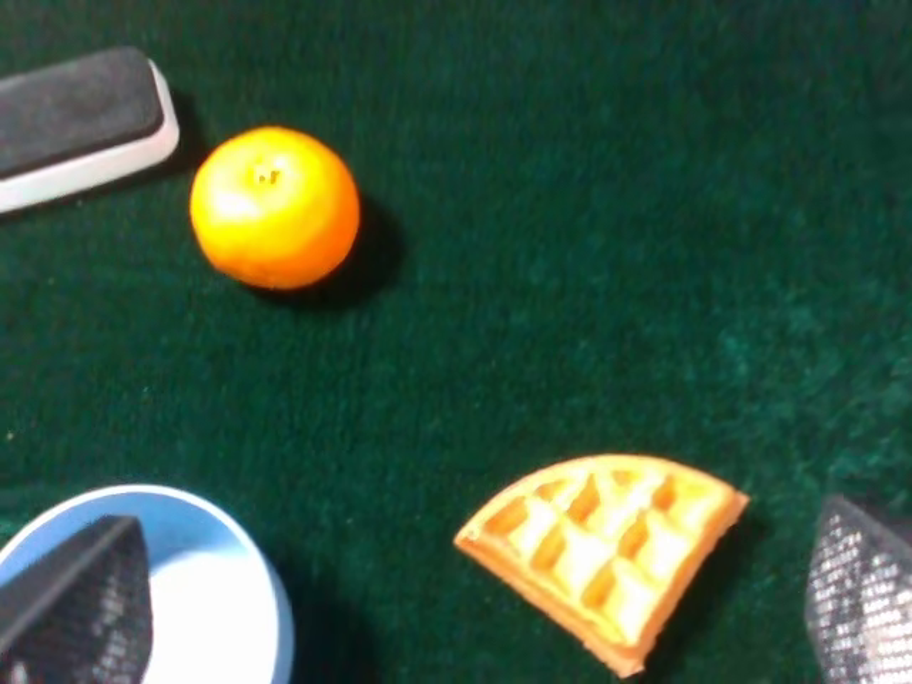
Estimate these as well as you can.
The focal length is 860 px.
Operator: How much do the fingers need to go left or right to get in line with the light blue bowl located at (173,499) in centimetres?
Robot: Left 10.9 cm.
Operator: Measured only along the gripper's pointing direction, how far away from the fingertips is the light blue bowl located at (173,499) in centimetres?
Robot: 18.0 cm.
